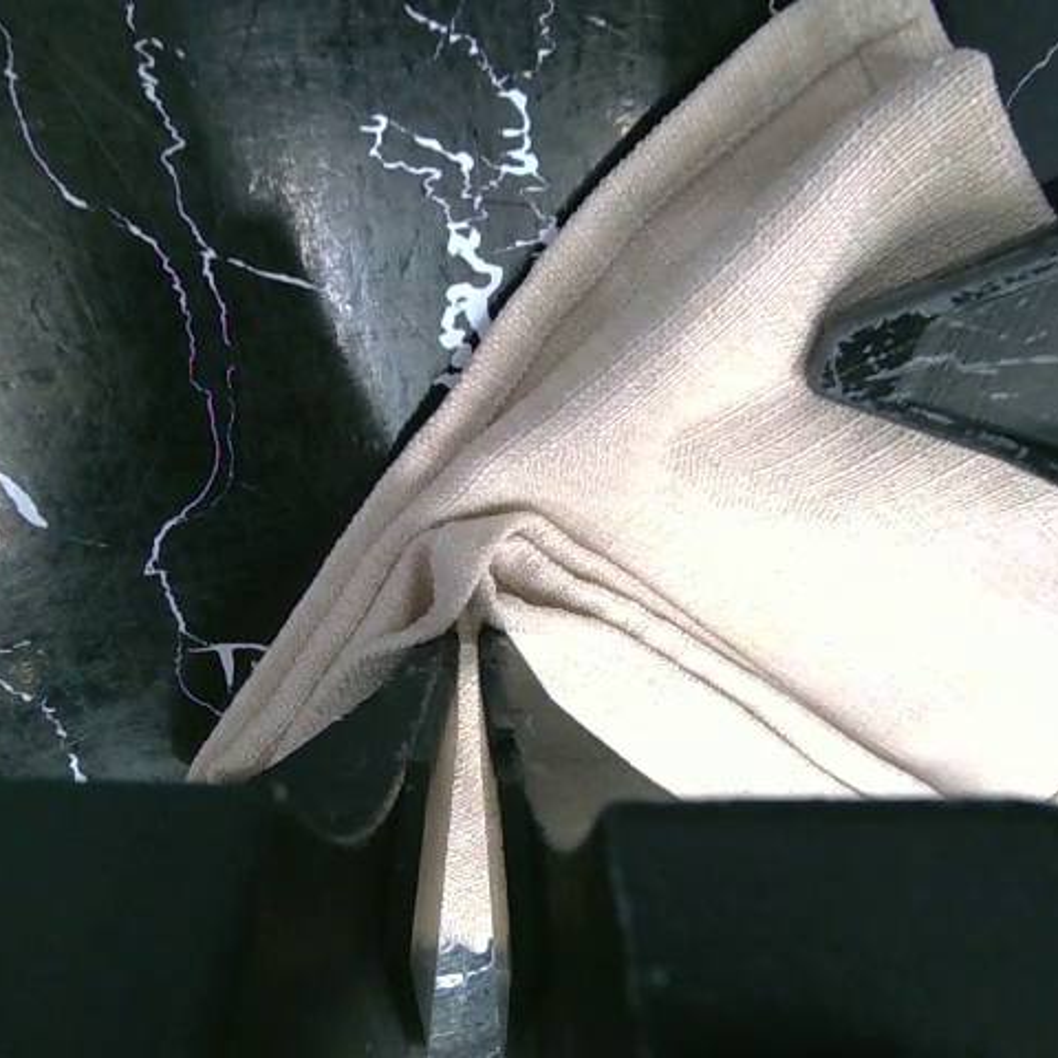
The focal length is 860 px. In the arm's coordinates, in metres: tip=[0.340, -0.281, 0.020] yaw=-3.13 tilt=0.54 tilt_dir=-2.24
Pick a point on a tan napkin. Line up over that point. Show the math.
Tan napkin: pixel (783, 594)
Going straight down, the gripper lands at: (464, 648)
Offset right in the picture: about 0.066 m
Offset up in the picture: about -0.001 m
Picture right, in the arm's axes = (cos(yaw), sin(yaw)) = (cos(-3.13), sin(-3.13)) = (-1.000, -0.012)
Picture up, in the arm's axes = (-sin(yaw), cos(yaw)) = (0.012, -1.000)
Move = offset right * picture right + offset up * picture up = 0.066 * (-1.000, -0.012) + (-0.001) * (0.012, -1.000) = (-0.066, 0.000) m
Target = tip + move = (0.340, -0.281) + (-0.066, 0.000) = (0.274, -0.281) m
Distance to move = sqrt((-0.066)^2 + 0.000^2) = 0.066 m
Already lined up (within 0.02 m)? 0.066 >= 0.02, so no
